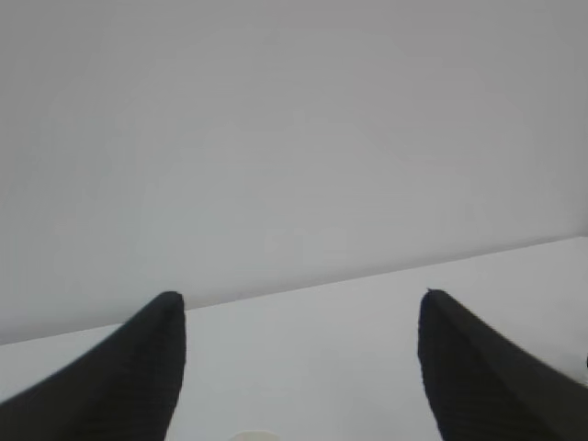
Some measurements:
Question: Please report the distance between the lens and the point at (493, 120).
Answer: About 58.9 cm.

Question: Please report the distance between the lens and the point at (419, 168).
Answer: About 57.9 cm.

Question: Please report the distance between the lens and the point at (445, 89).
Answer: About 53.5 cm.

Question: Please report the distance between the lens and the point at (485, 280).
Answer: About 62.2 cm.

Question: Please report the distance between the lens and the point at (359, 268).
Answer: About 62.3 cm.

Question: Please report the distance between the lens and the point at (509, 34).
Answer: About 53.3 cm.

